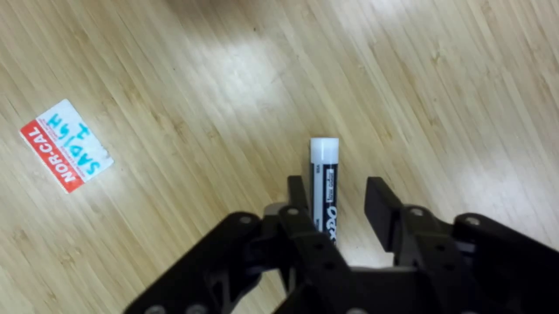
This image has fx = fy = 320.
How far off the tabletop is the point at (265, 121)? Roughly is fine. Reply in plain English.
It's 0 centimetres up.
